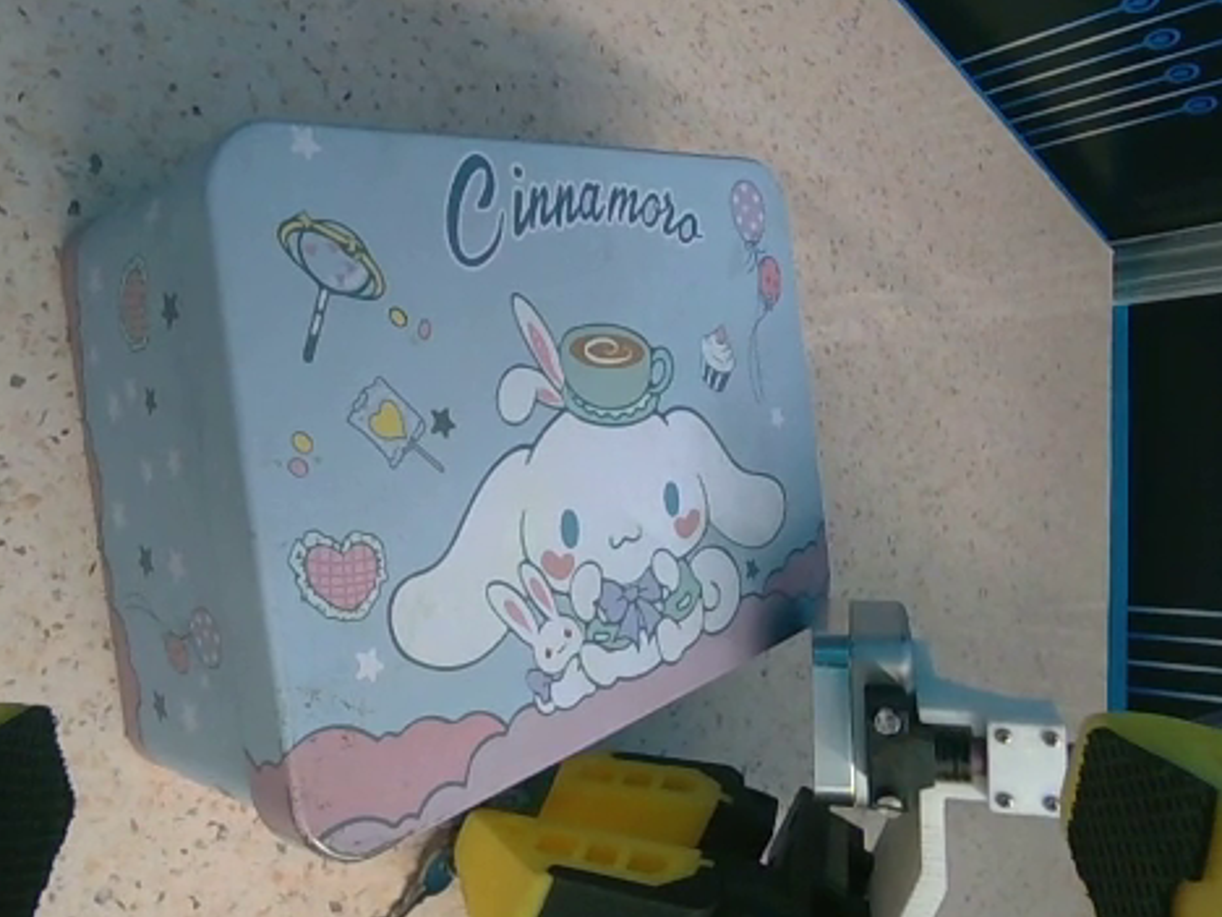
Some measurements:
**Question:** Judging by the image, how wide do you think the pale blue cartoon tin is (metres)?
**Answer:** 0.127 metres

**Question:** real length of the pale blue cartoon tin (metres)?
**Answer:** 0.182 metres

**Question:** Where along the depth axis is the pale blue cartoon tin, counting from the camera (metres)?
**Answer:** 0.202 metres

**Question:** Between the key located at [408, 902] and the pale blue cartoon tin located at [494, 471], what's the distance (metres)?
**Answer:** 0.137 metres

**Question:** What's the distance to the key from the camera position (metres)?
**Answer:** 0.265 metres

